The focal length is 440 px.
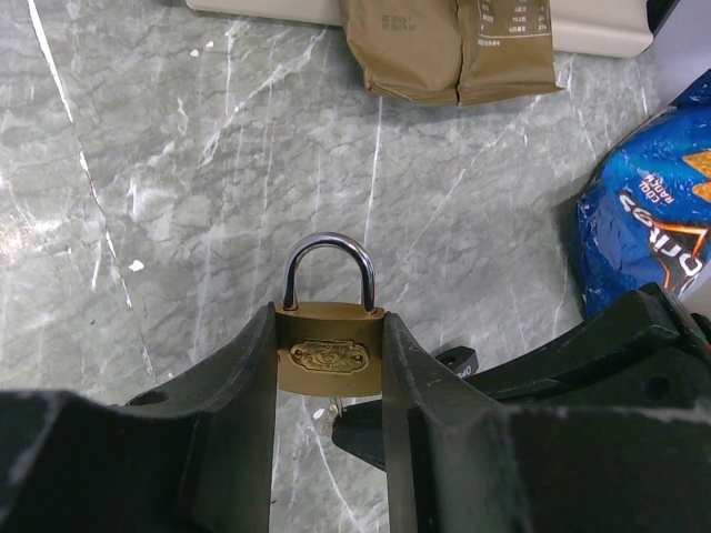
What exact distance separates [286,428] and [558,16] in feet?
1.29

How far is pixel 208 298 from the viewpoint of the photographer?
0.24 meters

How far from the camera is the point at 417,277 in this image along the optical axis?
321 millimetres

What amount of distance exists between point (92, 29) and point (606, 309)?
0.860 feet

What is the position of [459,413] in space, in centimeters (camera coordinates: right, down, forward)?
(1.7, 2.3, 6.8)

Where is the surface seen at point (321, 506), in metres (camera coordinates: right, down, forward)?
(-0.021, 0.156, 0.283)

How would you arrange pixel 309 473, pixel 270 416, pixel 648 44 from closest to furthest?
pixel 270 416 < pixel 309 473 < pixel 648 44

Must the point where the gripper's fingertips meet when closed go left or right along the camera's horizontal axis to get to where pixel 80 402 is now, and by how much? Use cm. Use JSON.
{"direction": "left", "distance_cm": 2.0}

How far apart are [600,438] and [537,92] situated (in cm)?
35.1

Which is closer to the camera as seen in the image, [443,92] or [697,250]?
[443,92]

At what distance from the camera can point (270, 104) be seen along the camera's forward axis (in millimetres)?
262

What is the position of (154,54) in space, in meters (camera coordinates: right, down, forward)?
(-0.106, -0.114, 0.229)

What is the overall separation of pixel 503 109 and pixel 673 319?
0.28 m

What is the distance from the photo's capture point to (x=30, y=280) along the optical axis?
7.97 inches

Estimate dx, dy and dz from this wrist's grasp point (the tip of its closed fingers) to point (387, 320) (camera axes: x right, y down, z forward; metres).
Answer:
(0.016, -0.002, -0.016)

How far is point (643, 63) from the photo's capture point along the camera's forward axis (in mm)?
489

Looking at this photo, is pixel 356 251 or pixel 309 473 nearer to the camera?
pixel 356 251

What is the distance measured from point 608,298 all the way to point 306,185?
1.010 feet

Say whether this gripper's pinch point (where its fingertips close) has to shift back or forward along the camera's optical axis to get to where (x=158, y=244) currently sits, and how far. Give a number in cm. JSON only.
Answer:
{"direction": "forward", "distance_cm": 8.2}

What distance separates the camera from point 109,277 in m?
0.22

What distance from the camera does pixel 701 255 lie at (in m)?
0.42

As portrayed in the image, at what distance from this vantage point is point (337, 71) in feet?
0.94

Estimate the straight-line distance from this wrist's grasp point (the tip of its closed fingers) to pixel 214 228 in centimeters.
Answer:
12.8

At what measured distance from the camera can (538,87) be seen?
0.33m

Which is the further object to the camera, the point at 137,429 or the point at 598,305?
the point at 598,305

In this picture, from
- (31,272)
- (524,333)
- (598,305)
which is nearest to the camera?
(31,272)

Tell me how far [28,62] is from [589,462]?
26.4cm
